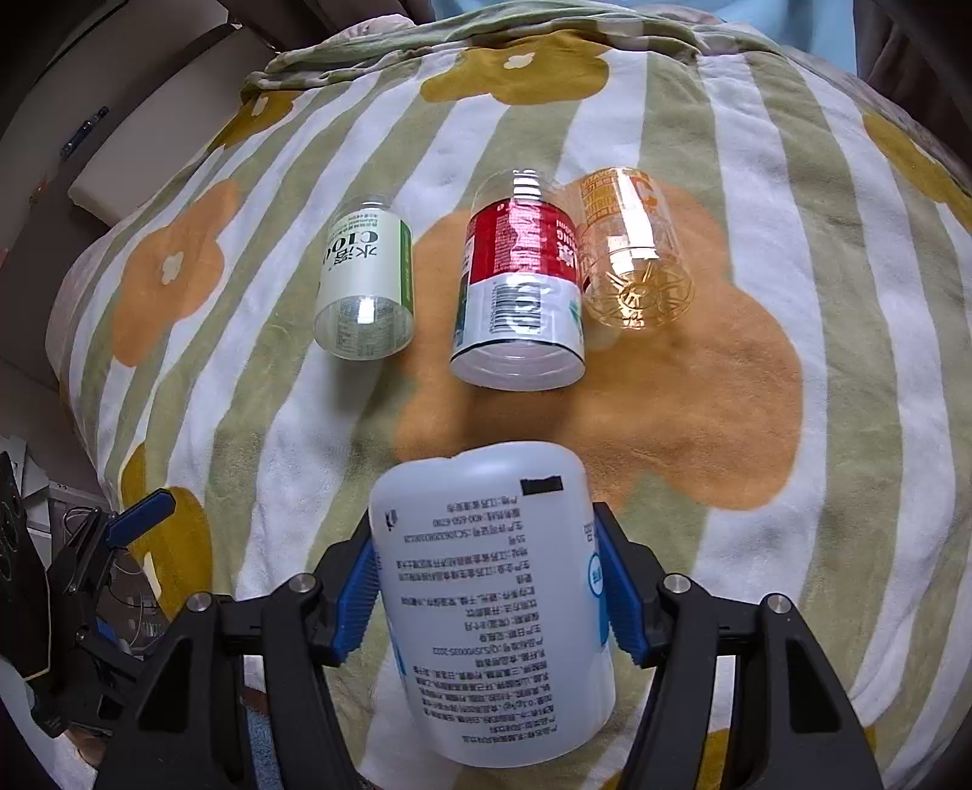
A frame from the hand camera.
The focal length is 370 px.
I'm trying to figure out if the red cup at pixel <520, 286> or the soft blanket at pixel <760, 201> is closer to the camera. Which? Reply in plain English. Of the red cup at pixel <520, 286> and the soft blanket at pixel <760, 201>, the lower depth value goes to the red cup.
